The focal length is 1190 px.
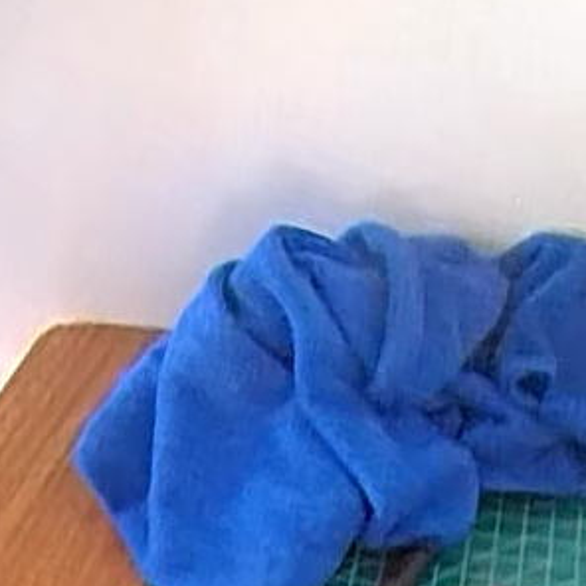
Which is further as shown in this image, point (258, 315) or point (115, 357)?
point (115, 357)

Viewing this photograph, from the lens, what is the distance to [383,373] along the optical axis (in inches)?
17.68

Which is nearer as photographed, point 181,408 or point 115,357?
point 181,408

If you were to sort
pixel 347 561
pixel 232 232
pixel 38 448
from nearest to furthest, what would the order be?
pixel 347 561
pixel 38 448
pixel 232 232

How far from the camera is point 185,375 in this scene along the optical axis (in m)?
0.457

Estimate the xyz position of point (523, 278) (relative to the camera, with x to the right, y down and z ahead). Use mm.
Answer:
(92, -6, 477)

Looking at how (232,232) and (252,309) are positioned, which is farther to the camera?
(232,232)

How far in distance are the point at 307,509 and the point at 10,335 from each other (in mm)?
300

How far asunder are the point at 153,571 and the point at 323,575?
6.6cm

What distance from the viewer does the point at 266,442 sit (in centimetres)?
44.1

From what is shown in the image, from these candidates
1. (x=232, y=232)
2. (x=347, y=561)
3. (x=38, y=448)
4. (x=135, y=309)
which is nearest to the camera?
(x=347, y=561)

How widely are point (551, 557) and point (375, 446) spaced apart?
0.080 m

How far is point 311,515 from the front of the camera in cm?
42.8

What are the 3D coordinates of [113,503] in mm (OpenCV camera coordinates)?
(-72, 85, 472)

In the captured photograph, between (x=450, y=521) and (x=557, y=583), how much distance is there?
0.150ft

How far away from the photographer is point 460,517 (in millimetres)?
439

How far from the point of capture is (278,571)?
42.3 centimetres

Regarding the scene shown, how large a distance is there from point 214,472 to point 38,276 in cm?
24.4

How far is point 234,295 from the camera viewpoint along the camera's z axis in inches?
18.00

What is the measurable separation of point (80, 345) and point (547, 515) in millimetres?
250

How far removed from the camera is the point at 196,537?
43.7 centimetres

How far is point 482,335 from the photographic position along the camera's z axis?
0.460m

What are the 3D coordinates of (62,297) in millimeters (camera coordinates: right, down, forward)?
(-126, 3, 651)
